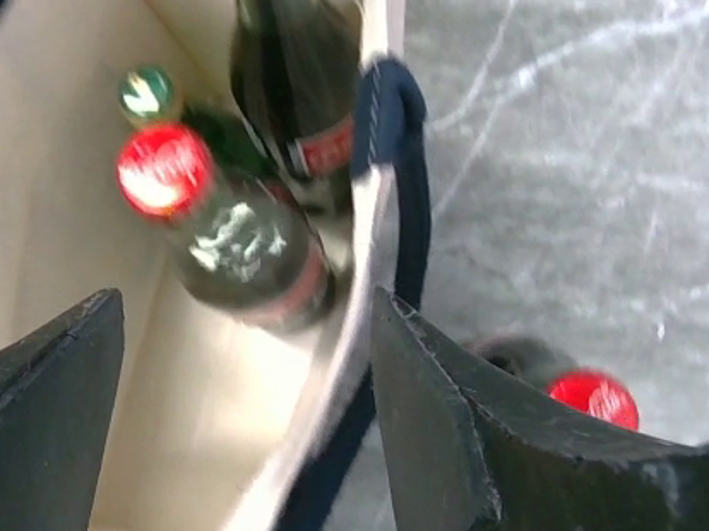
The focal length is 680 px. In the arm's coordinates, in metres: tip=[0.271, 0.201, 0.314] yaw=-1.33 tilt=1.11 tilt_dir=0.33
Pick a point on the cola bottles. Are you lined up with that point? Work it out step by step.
Cola bottles: pixel (245, 247)
Spot straight below the gripper: (346, 354)
Error right in the image ~ -0.021 m
Error up in the image ~ 0.032 m
Image right, in the arm's axes = (cos(yaw), sin(yaw)) = (cos(-1.33), sin(-1.33)) = (0.238, -0.971)
Image up, in the arm's axes = (-sin(yaw), cos(yaw)) = (0.971, 0.238)
Move = error right * image right + error up * image up = -0.021 * (0.238, -0.971) + 0.032 * (0.971, 0.238) = (0.026, 0.028) m
Goal = tip + move = (0.271, 0.201) + (0.026, 0.028) = (0.297, 0.229) m
Length of the move = sqrt(0.026**2 + 0.028**2) = 0.038 m
Lined up (within 0.02 m)? 0.038 >= 0.02, so no
